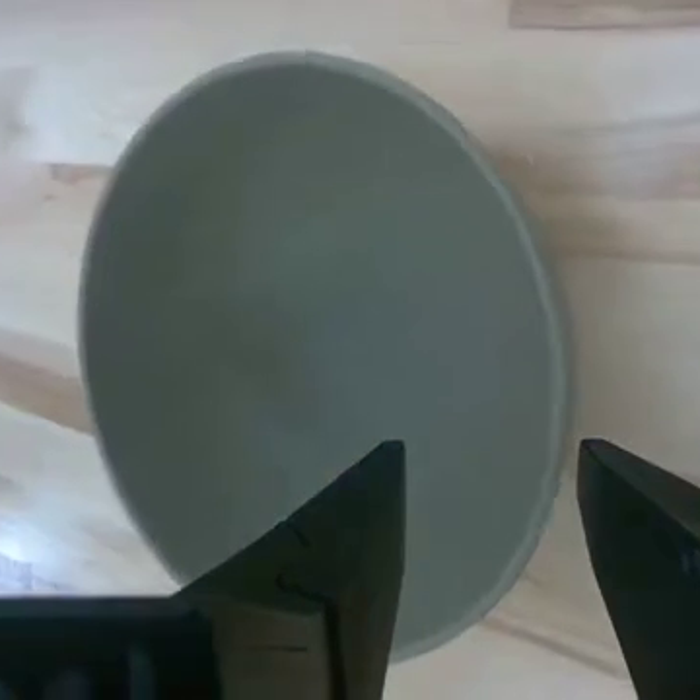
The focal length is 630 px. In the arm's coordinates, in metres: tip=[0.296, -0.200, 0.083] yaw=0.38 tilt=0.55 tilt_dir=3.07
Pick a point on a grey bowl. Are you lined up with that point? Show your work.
Grey bowl: pixel (319, 319)
Where the gripper would land: (617, 380)
Error right in the image: about -0.087 m
Error up in the image: about 0.016 m
Image right, in the arm's axes = (cos(yaw), sin(yaw)) = (cos(0.38), sin(0.38)) = (0.929, 0.371)
Image up, in the arm's axes = (-sin(yaw), cos(yaw)) = (-0.371, 0.929)
Move = error right * image right + error up * image up = -0.087 * (0.929, 0.371) + 0.016 * (-0.371, 0.929) = (-0.087, -0.017) m
New position = tip + move = (0.296, -0.200) + (-0.087, -0.017) = (0.209, -0.217) m
Length of the move = sqrt((-0.087)^2 + (-0.017)^2) = 0.089 m
Lined up (within 0.02 m)? 0.089 >= 0.02, so no
